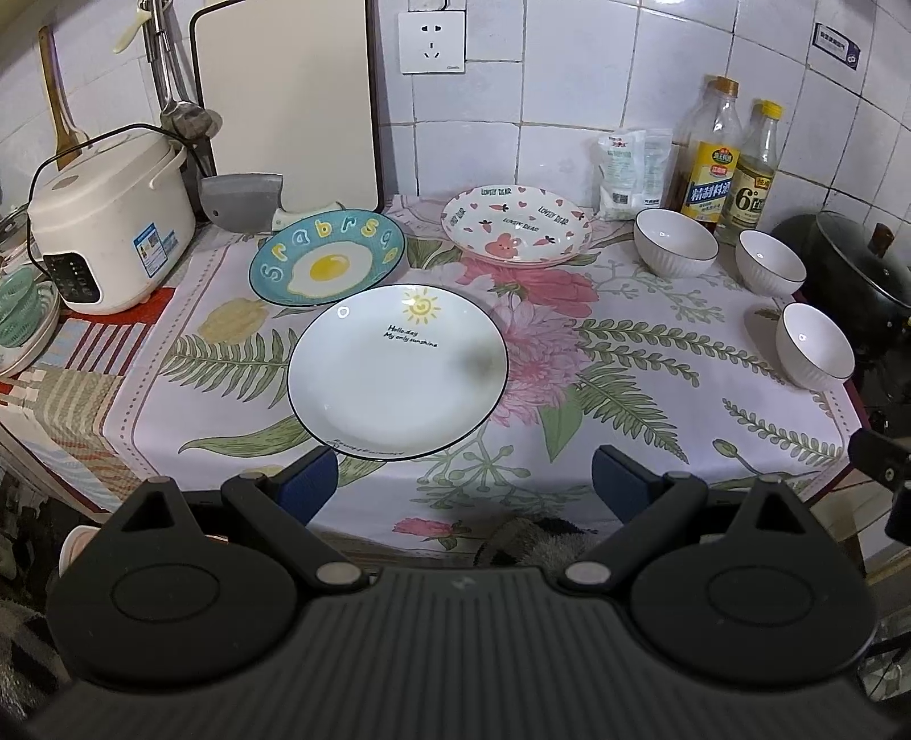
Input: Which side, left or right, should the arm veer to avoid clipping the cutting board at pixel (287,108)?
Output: right
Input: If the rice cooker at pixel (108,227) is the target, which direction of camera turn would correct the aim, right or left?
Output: left
